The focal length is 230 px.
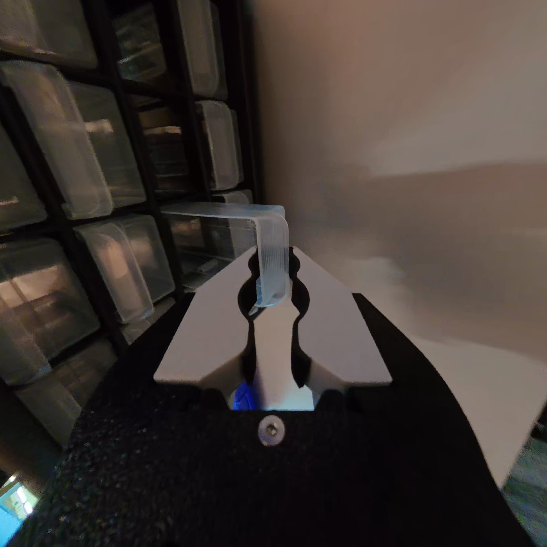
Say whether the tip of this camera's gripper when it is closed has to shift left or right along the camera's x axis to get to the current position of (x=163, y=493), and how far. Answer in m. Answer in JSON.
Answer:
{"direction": "left", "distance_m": 0.020}

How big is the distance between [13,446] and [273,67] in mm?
260

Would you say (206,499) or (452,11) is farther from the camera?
(452,11)

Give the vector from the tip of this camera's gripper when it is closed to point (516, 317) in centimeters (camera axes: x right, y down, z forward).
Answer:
(17.3, 4.6, 1.1)

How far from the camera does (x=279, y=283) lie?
0.451 ft

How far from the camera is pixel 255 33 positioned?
16.9cm

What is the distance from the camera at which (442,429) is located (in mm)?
54

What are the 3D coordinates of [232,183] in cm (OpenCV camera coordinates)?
(-3.1, -6.8, 17.4)

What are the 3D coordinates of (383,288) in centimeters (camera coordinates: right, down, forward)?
(9.7, 1.3, 20.3)

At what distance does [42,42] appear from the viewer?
8.6 cm

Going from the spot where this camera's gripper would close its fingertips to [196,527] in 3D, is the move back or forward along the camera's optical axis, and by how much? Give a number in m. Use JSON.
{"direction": "back", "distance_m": 0.115}

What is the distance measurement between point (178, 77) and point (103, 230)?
0.353 ft

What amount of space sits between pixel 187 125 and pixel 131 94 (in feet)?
0.13

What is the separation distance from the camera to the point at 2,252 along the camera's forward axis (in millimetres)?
88

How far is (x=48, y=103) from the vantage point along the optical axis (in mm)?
87

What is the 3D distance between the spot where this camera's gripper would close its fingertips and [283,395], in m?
0.28

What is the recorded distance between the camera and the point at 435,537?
37mm

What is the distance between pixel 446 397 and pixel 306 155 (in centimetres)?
18.3

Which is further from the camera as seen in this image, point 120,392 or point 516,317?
point 516,317

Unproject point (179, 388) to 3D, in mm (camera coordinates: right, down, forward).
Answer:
(-26, 31, 62)

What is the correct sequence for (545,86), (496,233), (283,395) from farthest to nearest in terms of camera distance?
(283,395), (496,233), (545,86)

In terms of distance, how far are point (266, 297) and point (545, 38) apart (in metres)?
0.19

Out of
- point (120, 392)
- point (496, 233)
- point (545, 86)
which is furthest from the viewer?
point (496, 233)

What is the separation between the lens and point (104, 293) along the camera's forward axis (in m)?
0.12

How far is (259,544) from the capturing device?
37 mm

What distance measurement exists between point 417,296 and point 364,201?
0.09m

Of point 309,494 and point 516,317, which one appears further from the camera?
point 516,317
